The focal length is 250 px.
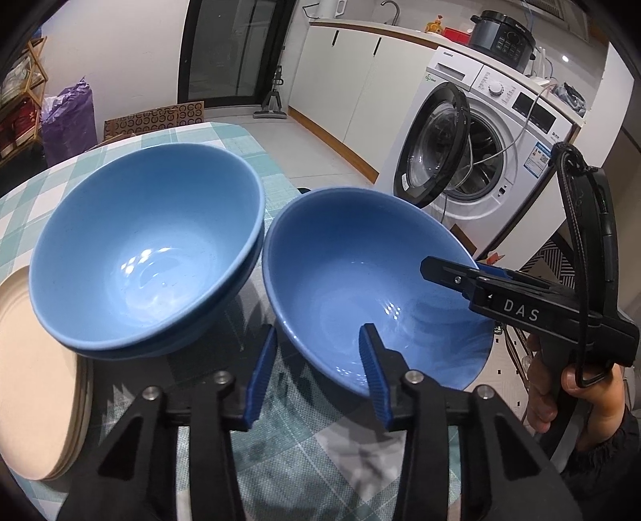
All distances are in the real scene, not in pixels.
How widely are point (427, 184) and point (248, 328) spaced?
63.5cm

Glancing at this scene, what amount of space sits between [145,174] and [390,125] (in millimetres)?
1190

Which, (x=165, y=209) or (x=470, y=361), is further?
(x=165, y=209)

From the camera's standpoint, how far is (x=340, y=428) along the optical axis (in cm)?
15.3

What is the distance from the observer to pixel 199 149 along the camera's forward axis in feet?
0.515

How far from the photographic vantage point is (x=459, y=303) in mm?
174

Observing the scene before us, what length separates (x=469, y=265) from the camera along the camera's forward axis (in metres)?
0.178

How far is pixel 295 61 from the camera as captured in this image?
54.64 inches

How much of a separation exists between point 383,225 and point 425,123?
32.60 inches

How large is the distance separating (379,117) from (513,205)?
2.606ft

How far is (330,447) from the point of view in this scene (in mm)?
141

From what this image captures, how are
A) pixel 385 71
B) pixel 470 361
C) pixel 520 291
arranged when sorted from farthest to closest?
pixel 385 71
pixel 470 361
pixel 520 291

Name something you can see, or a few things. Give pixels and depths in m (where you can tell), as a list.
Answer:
- cooker [502,29]
- washing machine [492,132]: 0.602 m

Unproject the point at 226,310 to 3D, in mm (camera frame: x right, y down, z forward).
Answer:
(-76, 37, 191)

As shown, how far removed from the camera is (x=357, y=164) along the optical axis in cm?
133.6

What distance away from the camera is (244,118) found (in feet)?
5.053

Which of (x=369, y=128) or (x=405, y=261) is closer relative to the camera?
(x=405, y=261)

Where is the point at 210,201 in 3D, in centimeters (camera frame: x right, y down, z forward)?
(-8.6, -5.1, 17.8)
